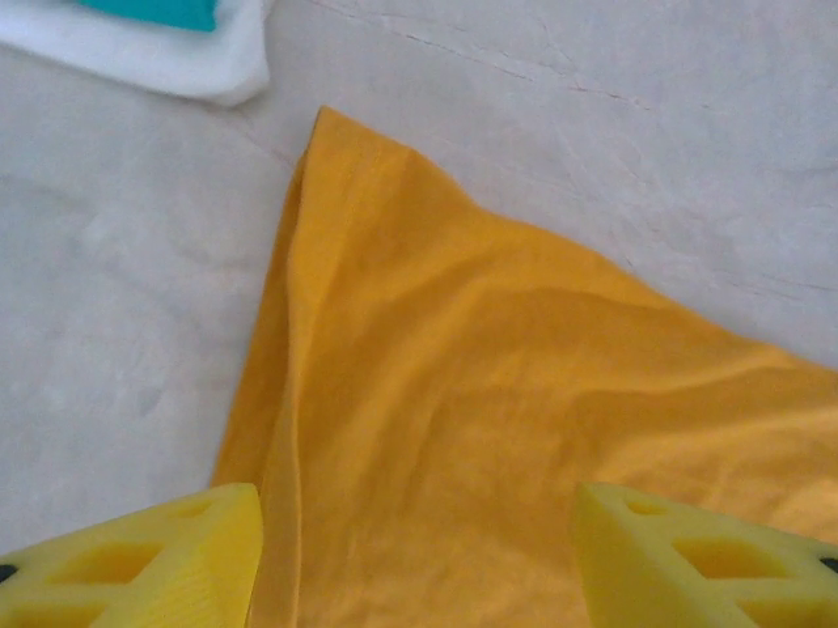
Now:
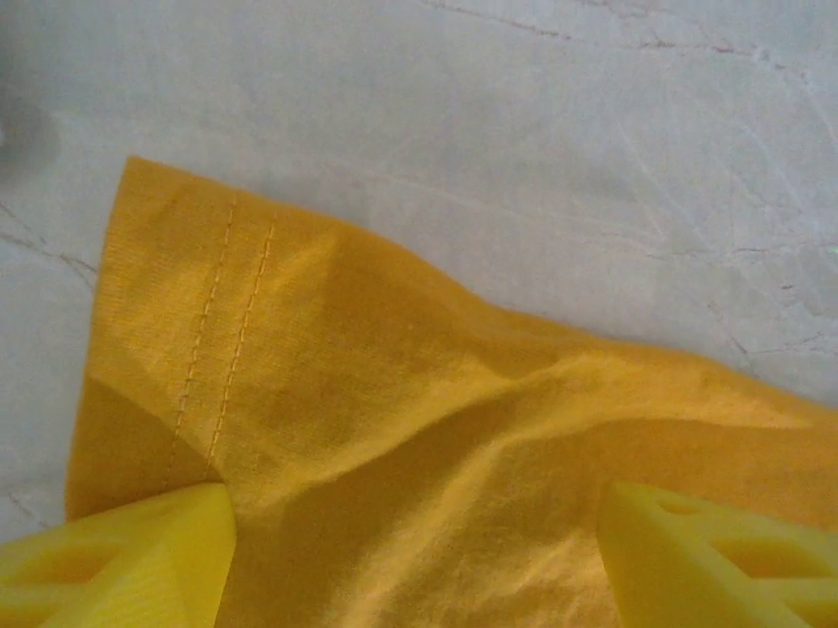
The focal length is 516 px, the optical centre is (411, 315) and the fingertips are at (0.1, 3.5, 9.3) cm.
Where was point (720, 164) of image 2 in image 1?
[613, 154]
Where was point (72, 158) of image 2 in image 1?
[286, 104]
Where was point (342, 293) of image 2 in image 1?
[408, 179]
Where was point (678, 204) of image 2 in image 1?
[589, 173]
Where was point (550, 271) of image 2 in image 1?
[516, 198]
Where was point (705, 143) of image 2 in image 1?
[604, 142]
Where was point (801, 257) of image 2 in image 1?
[664, 214]
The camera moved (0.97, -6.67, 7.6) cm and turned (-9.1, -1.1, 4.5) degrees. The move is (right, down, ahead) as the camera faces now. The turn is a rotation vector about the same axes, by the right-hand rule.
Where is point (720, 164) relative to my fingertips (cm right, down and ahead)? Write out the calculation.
In image 1: (613, 154)
Lens distortion: small
Without the rotation = (613, 154) rotated by (9.1, 1.1, -4.5) degrees = (621, 39)
Disparity in y = 39 - 164 = -125 px
Pixels from centre = 39 - 315 = -276 px
Depth = (focal length × move down - pixels from centre × move ahead) / disparity = (516 × (-6.67) - (-276) × 7.6) / (-125) = (-3441.72 - (-2097.6)) / (-125) = -1344.12 / (-125) = 10.8 cm
Right of the camera = (x - centre x) × depth / focal length = (720 - 411) × 10.8 / 516 = 6.5 cm
Down from the camera = (y - centre y) × depth / focal length = (164 - 315) × 10.8 / 516 = -3.2 cm
From the fingertips = (right, down, depth) - fingertips = (6.5, -3.2, 10.8) - (0.1, 3.5, 9.3) = (6.4, -6.7, 1.5) cm
Between the fingers? no
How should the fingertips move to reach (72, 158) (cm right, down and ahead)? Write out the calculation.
In image 1: (286, 104)
Lens distortion: small
Without the rotation = (286, 104) rotated by (9.1, 1.1, -4.5) degrees = (266, 14)
Disparity in x = 266 - 72 = 194 px
Pixels from centre = 266 - 411 = -145 px
Depth = (focal length × move right - pixels from centre × move ahead) / disparity = (516 × 0.97 - (-145) × 7.6) / 194 = (500.52 - (-1102)) / 194 = 1602.52 / 194 = 8.3 cm
Right of the camera = (x - centre x) × depth / focal length = (72 - 411) × 8.3 / 516 = -5.5 cm
Down from the camera = (y - centre y) × depth / focal length = (158 - 315) × 8.3 / 516 = -2.5 cm
From the fingertips = (right, down, depth) - fingertips = (-5.5, -2.5, 8.3) - (0.1, 3.5, 9.3) = (-5.6, -6.0, -1.0) cm
Between the fingers? no
